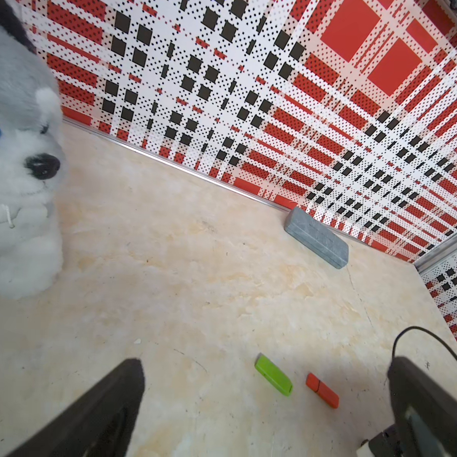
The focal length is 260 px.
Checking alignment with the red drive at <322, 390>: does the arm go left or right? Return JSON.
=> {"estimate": "right"}
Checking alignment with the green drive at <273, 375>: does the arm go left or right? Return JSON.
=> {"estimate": "right"}
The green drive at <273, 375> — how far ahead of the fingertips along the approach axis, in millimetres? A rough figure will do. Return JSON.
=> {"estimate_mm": 161}
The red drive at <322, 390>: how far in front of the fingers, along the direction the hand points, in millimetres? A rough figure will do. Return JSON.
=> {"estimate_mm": 169}
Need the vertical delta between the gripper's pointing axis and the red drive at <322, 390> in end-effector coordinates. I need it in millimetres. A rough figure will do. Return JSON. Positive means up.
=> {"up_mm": -279}
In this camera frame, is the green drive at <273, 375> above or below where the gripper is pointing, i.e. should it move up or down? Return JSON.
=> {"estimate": "down"}
